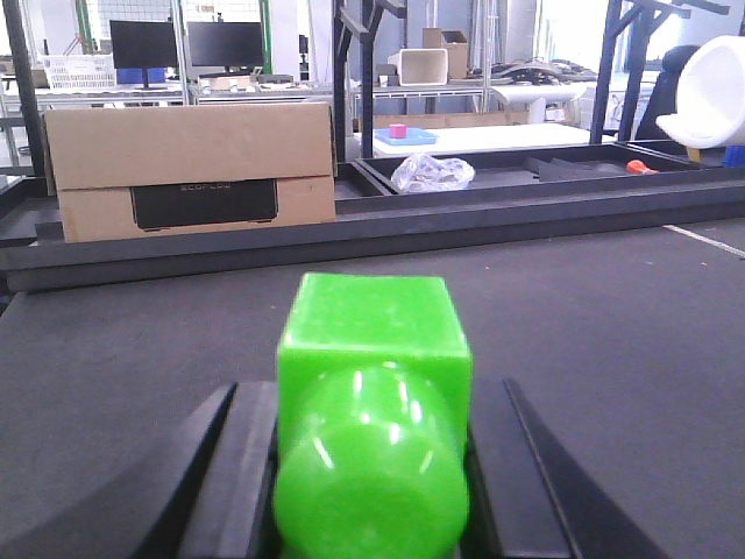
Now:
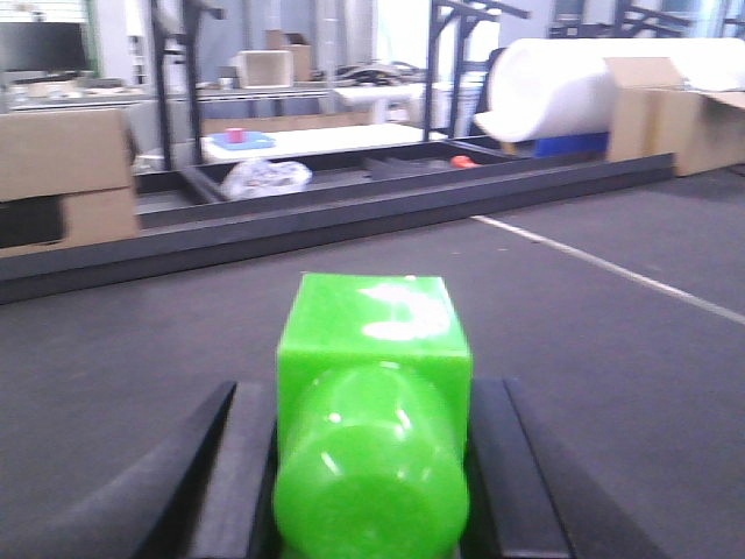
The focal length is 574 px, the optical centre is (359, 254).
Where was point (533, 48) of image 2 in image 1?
[733, 45]
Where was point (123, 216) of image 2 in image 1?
[325, 201]
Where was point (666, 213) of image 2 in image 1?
out of view
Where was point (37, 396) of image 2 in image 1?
[263, 355]
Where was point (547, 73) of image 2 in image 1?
out of view
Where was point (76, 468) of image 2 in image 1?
hidden
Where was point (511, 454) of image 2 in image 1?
on the gripper
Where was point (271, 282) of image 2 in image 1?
[454, 274]
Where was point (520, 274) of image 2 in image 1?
[725, 290]
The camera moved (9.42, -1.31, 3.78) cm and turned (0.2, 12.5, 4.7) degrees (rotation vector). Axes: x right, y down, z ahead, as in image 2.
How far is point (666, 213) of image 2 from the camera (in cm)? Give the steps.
Match in image 1: out of view, so can't triangulate
Depth by eye ≈ 129.2 cm
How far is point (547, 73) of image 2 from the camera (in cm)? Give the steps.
Match in image 1: out of view, so can't triangulate
Depth by eye ≈ 163.4 cm
